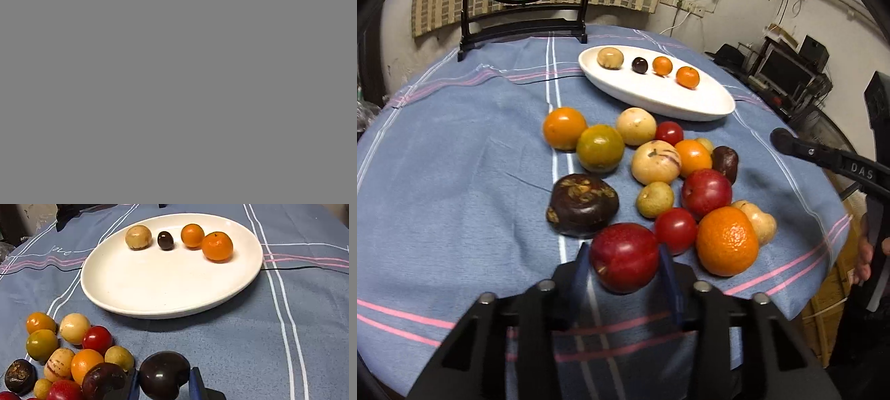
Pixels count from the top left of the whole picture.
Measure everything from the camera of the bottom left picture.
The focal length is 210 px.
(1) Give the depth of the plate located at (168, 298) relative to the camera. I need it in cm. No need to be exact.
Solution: 26
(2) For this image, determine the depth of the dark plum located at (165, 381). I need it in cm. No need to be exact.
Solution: 11
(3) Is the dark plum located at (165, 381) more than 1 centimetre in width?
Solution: yes
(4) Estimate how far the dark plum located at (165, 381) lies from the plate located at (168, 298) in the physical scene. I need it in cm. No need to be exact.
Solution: 16
